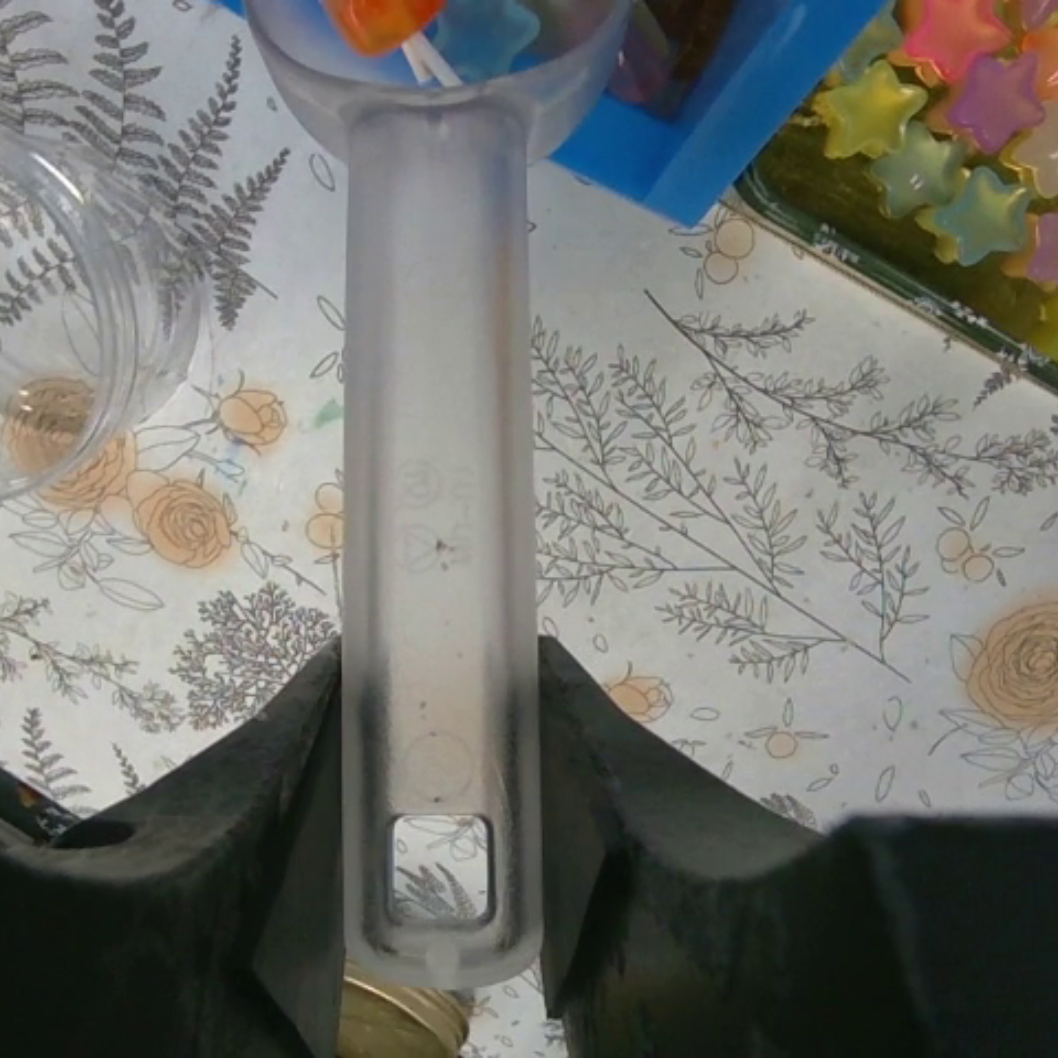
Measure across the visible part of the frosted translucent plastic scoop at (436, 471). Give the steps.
Real size ≈ 11.4 cm
Edge pixels: (436, 89), (436, 984)
Apparent size = 984 - 89 = 895 px
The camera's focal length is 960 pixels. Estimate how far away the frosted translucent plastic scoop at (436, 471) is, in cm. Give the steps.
Depth = focal length × real size / apparent size = 960 × 11.4 / 895 = 12.2 cm
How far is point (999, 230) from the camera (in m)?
0.225
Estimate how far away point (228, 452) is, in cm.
27.4
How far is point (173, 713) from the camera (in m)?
0.305
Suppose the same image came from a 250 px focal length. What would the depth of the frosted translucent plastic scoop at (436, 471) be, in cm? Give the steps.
Depth = focal length × real size / apparent size = 250 × 11.4 / 895 = 3.2 cm
